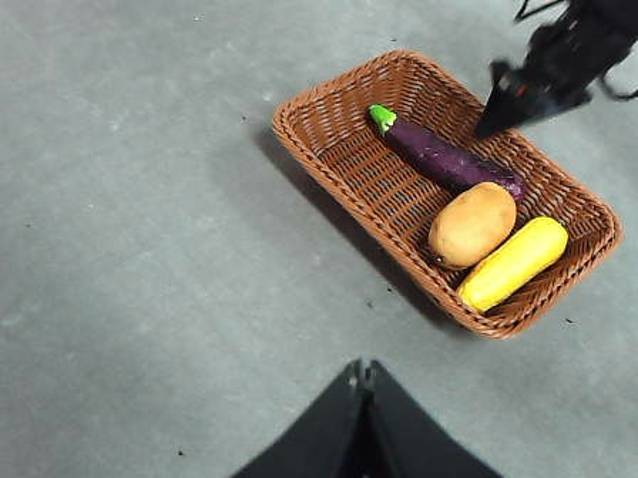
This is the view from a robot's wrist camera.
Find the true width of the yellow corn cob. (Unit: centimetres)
3.8 centimeters
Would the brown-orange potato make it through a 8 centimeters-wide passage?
Yes
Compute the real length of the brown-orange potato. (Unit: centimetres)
8.8 centimeters
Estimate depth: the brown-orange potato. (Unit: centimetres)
55.1 centimeters
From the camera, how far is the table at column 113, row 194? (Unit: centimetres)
58.8 centimeters
